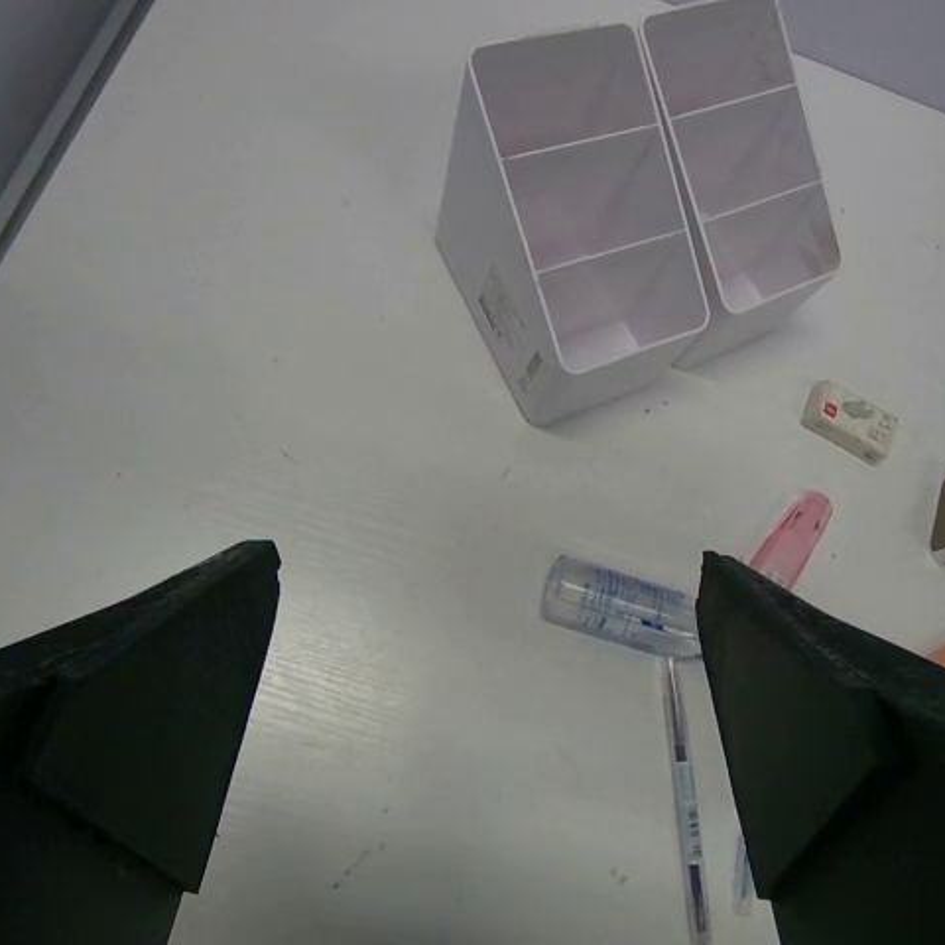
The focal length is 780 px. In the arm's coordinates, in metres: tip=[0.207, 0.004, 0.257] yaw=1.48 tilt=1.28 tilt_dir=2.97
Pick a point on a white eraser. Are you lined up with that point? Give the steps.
White eraser: pixel (851, 418)
Where the gripper would land if lowered vertically: (375, 700)
Gap right in the image ≈ 0.280 m
Gap up in the image ≈ 0.176 m
Image right, in the arm's axes = (cos(yaw), sin(yaw)) = (cos(1.48), sin(1.48)) = (0.091, 0.996)
Image up, in the arm's axes = (-sin(yaw), cos(yaw)) = (-0.996, 0.091)
Move = gap right · image right + gap up · image up = 0.280 · (0.091, 0.996) + 0.176 · (-0.996, 0.091) = (-0.150, 0.295) m
Target = tip + move = (0.207, 0.004) + (-0.150, 0.295) = (0.057, 0.299) m
Distance to move = √((-0.150)² + 0.295²) = 0.331 m
Lined up (within 0.02 m)? 0.331 ≥ 0.02, so no
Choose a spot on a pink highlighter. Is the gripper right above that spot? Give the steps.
Pink highlighter: pixel (790, 534)
Where the gripper would land if lowered vertically: (375, 700)
Gap right in the image ≈ 0.231 m
Gap up in the image ≈ 0.098 m
Image right, in the arm's axes = (cos(yaw), sin(yaw)) = (cos(1.48), sin(1.48)) = (0.091, 0.996)
Image up, in the arm's axes = (-sin(yaw), cos(yaw)) = (-0.996, 0.091)
Move = gap right · image right + gap up · image up = 0.231 · (0.091, 0.996) + 0.098 · (-0.996, 0.091) = (-0.077, 0.239) m
Target = tip + move = (0.207, 0.004) + (-0.077, 0.239) = (0.130, 0.243) m
Distance to move = √((-0.077)² + 0.239²) = 0.251 m
Lined up (within 0.02 m)? 0.251 ≥ 0.02, so no
